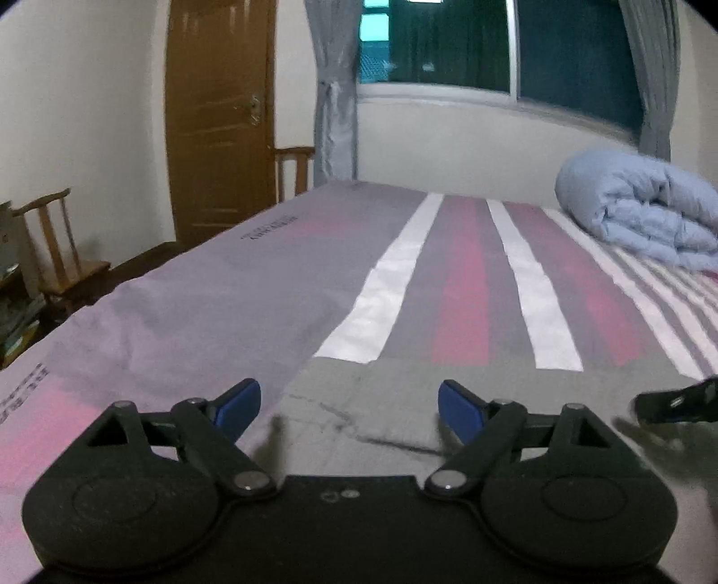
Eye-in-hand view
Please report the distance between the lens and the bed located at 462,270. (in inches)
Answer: about 18.9 in
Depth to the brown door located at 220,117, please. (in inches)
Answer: about 64.0 in
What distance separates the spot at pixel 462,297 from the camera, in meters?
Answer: about 0.402 m
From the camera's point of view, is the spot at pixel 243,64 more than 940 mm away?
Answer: yes
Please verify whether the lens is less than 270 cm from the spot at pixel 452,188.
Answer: yes
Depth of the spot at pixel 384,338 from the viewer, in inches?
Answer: about 12.9 in
